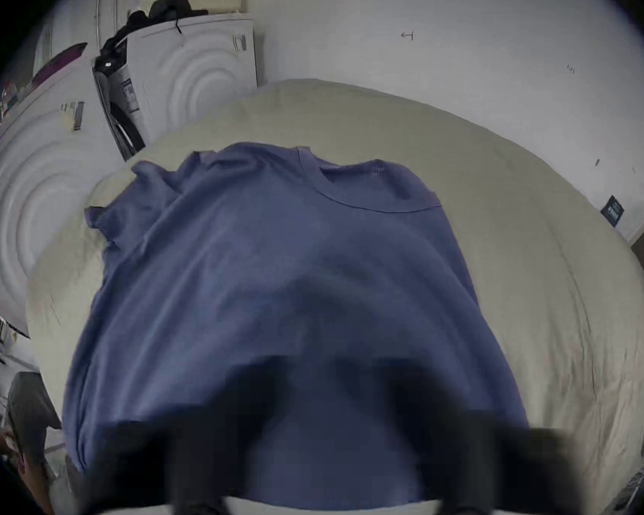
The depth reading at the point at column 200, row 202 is 21.8 cm.
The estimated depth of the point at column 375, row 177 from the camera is 22.8 cm.
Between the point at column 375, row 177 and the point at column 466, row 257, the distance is 13.0 cm.
